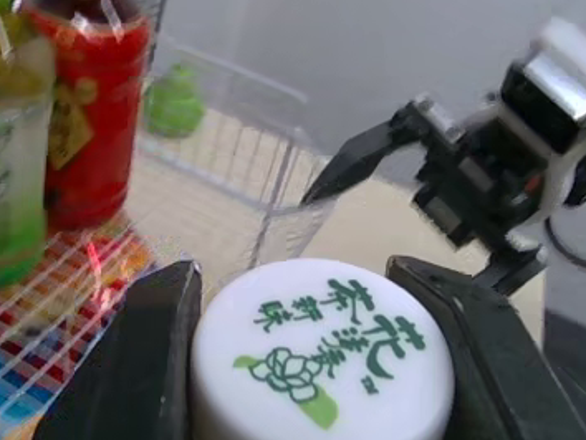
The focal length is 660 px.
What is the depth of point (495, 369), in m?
0.067
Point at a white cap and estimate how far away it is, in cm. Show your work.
Location: (323, 374)
Edge pixels: (192, 406), (451, 406)
Apparent span = 451 - 192 = 259 px
True span: about 2.9 cm
Distance from the camera = focal length * true span / apparent span = 660 * 2.9 / 259 = 7.4 cm
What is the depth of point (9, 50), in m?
0.250
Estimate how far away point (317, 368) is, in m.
0.075
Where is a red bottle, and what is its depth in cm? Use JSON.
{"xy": [98, 33], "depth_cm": 29.0}
